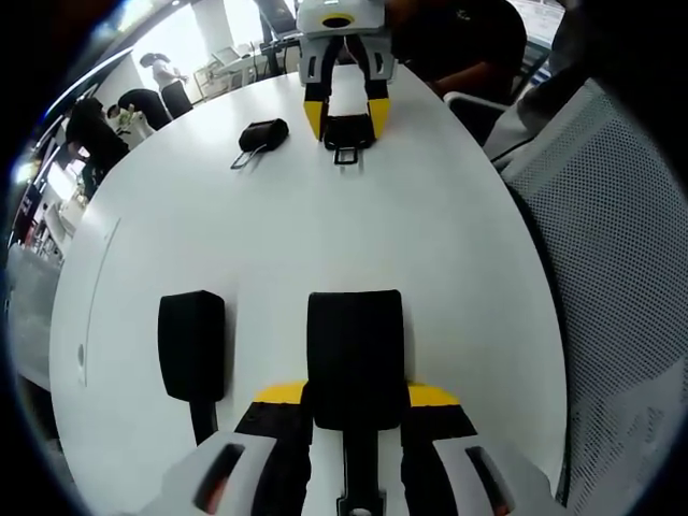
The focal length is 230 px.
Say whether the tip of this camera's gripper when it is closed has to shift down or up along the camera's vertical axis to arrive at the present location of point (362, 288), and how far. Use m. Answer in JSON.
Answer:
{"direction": "up", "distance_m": 0.049}

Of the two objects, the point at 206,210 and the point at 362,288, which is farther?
the point at 206,210

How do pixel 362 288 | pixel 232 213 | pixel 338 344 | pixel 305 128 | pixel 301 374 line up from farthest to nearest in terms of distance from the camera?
pixel 305 128
pixel 232 213
pixel 362 288
pixel 301 374
pixel 338 344

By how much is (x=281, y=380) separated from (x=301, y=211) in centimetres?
13.0

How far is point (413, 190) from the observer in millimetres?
184

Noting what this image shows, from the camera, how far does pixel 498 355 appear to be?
12.6 cm

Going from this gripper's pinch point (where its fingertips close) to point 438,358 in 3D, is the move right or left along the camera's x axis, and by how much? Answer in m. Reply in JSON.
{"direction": "right", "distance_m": 0.048}

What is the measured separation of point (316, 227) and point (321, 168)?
0.236ft

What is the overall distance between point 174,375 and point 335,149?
24.0 centimetres

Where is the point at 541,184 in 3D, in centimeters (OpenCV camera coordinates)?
(18.8, -9.1, 16.0)

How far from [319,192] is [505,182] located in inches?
7.81

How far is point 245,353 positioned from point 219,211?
14.1 cm

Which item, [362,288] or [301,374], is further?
[362,288]

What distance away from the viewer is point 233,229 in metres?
0.179

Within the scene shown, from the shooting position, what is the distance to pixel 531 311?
0.442ft

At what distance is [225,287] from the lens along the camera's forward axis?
0.516 ft

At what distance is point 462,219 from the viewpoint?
169mm

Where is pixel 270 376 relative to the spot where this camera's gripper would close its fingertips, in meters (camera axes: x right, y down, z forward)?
(-0.058, 0.008, 0.014)

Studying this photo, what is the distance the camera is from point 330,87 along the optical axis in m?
0.191

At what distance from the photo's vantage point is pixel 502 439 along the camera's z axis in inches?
3.95

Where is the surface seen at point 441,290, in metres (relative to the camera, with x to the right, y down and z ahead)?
(0.058, 0.011, 0.147)

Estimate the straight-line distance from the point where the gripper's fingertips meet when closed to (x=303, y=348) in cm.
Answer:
4.3

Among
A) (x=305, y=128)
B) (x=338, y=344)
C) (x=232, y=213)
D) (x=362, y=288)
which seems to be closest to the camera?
(x=338, y=344)

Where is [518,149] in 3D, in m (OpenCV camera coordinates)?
(0.185, -0.140, 0.180)

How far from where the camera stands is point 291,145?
0.734 feet

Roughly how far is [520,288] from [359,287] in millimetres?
125
